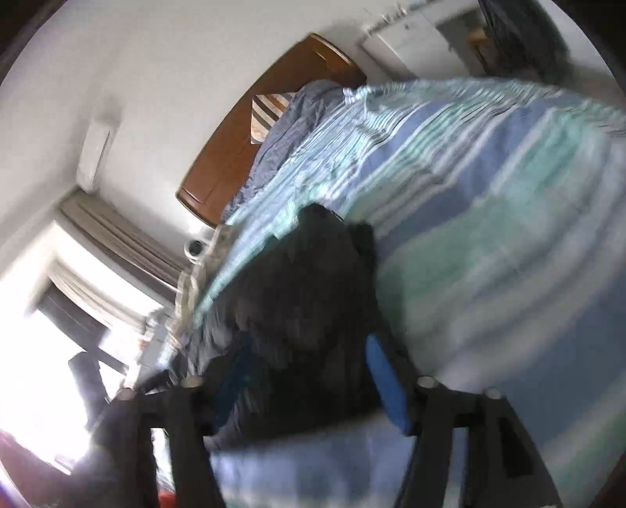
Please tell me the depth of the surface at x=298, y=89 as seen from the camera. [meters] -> Its depth is about 1.328 meters.
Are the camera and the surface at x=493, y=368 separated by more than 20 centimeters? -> No.
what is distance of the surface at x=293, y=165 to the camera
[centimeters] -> Its depth is about 101.3 centimeters.
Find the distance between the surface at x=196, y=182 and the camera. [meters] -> About 1.821 meters from the camera.
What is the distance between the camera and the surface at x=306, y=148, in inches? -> 40.4 inches or so.
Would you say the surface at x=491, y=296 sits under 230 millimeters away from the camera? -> Yes.
